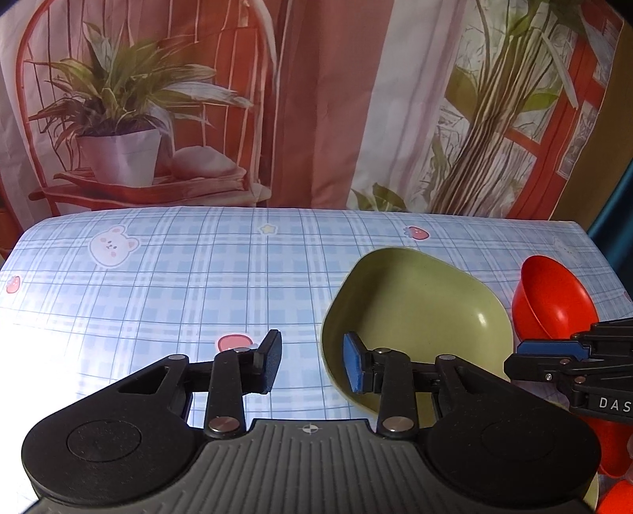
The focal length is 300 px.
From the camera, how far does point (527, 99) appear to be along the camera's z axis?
0.284m

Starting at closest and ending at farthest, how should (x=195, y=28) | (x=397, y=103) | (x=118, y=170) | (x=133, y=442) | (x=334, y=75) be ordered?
(x=133, y=442) → (x=195, y=28) → (x=334, y=75) → (x=397, y=103) → (x=118, y=170)

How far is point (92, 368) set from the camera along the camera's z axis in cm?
17.2

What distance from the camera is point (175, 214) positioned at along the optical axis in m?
0.306

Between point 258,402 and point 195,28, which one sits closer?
point 258,402

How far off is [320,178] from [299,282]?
211 mm

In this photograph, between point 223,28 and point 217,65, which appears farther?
point 217,65

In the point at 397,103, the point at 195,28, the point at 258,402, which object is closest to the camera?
the point at 258,402

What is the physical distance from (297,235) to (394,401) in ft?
0.779

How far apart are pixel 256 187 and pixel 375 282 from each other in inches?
9.93

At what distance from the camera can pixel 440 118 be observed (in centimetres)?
33.1

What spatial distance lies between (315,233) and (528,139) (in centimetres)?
36.5

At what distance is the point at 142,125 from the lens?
30.7 centimetres

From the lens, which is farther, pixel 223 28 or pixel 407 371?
pixel 223 28

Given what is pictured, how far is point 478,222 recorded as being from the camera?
36.5cm

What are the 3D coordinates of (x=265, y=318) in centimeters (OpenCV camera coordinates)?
(-3.5, 4.2, 22.5)

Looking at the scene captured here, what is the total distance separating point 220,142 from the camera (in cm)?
35.0

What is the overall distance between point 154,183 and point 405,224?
34.3cm

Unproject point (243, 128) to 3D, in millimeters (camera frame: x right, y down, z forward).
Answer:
(-85, -172, 339)

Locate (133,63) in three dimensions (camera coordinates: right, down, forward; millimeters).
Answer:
(-211, -240, 242)

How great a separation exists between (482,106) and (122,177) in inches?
20.41

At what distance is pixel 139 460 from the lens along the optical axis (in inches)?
1.64

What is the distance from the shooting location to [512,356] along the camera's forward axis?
0.168 m
